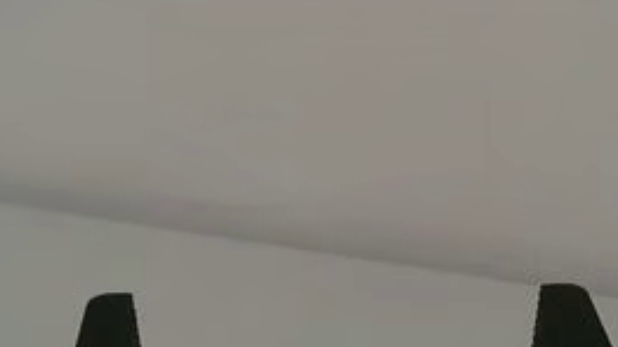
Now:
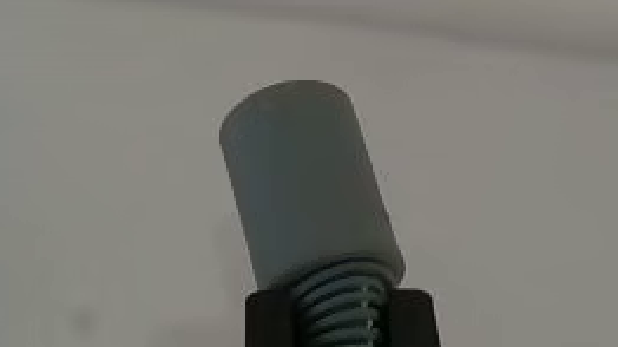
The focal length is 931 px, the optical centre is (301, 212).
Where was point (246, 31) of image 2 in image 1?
[246, 249]
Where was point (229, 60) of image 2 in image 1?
[231, 272]
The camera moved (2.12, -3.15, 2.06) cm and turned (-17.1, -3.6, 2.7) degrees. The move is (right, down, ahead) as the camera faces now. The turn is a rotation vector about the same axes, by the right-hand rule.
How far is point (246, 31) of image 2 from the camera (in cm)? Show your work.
Match in image 1: (246, 249)
Lens distortion: small
Corrected for the turn = (246, 249) rotated by (17.1, 3.6, -2.7) degrees = (299, -33)
Disparity in y = -33 − 31 = -64 px
Pixels from centre = -33 − 212 = -245 px
Depth = (focal length × move down − pixels from centre × move ahead) ÷ disparity = (931 × (-3.15) − (-245) × 2.06) ÷ (-64) = (-2932.65 − (-504.7)) ÷ (-64) = -2427.95 ÷ (-64) = 37.9 cm
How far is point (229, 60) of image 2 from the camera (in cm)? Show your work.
Match in image 1: (231, 272)
Lens distortion: small
Corrected for the turn = (231, 272) rotated by (17.1, 3.6, -2.7) degrees = (285, -8)
Disparity in y = -8 − 60 = -68 px
Pixels from centre = -8 − 212 = -220 px
Depth = (focal length × move down − pixels from centre × move ahead) ÷ disparity = (931 × (-3.15) − (-220) × 2.06) ÷ (-68) = (-2932.65 − (-453.2)) ÷ (-68) = -2479.45 ÷ (-68) = 36.5 cm
